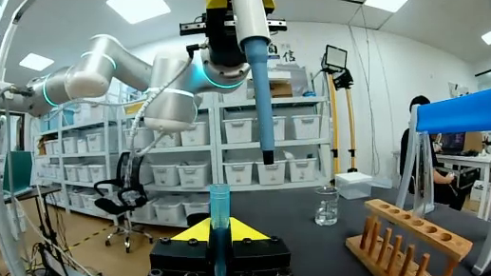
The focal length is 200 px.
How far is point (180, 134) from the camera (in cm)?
213.2
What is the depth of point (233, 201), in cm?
70.7
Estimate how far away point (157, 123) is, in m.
0.378
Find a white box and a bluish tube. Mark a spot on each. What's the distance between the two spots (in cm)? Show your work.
White box: pixel (193, 172), depth ≈ 195.6 cm
Bluish tube: pixel (256, 46), depth ≈ 12.5 cm
Gap across the image ≈ 44.2 cm
Depth gap = 195.6 − 12.5 = 183.1 cm
Distance = √(gap across the image² + depth gap²) = √(44.2² + 183.1²) = 188.4 cm
